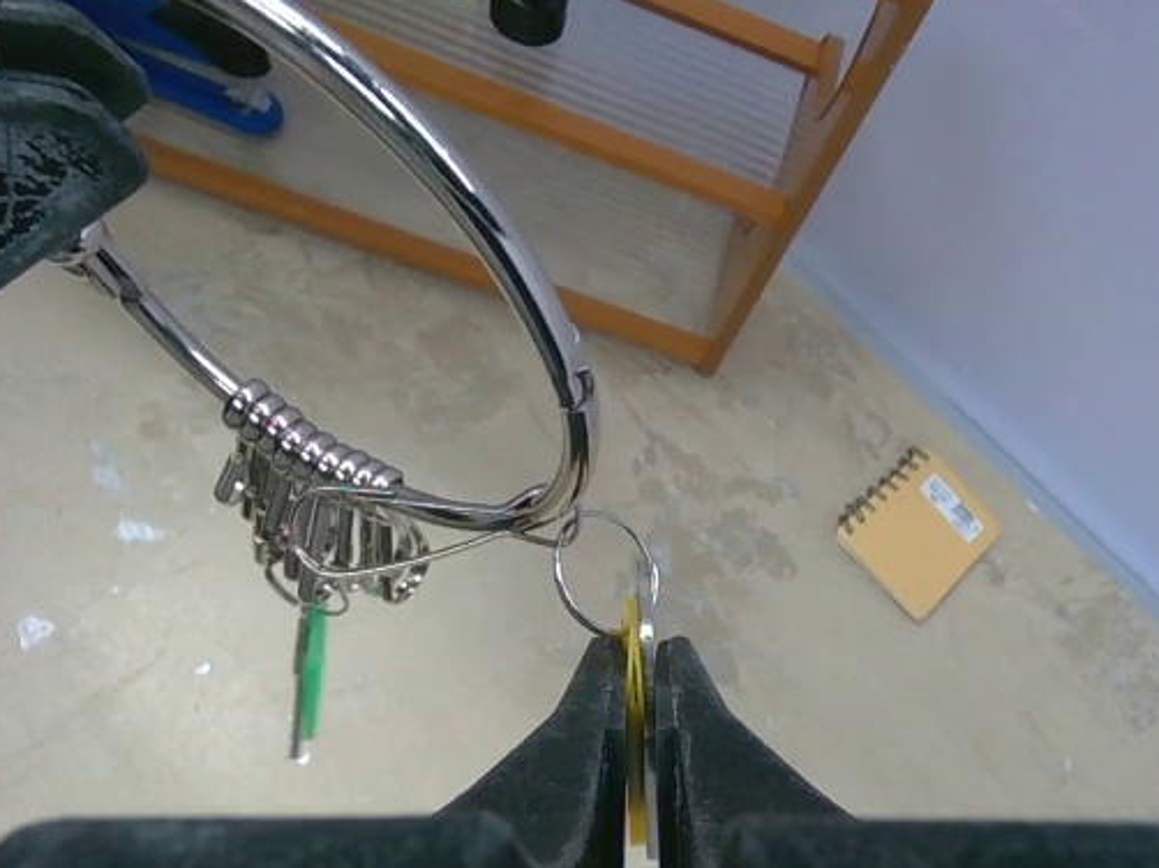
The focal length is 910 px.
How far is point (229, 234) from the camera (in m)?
0.570
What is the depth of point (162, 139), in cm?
57.8
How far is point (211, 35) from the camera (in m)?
0.544
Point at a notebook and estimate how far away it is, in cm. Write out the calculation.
Position in the image: (920, 527)
Edges: (873, 485), (961, 573)
Span in the image = sqrt((961 - 873)^2 + (573 - 485)^2) = 124 px
Real span ≈ 8.3 cm
Distance from the camera = focal length * real span / span in the image = 910 * 8.3 / 124 = 60.9 cm
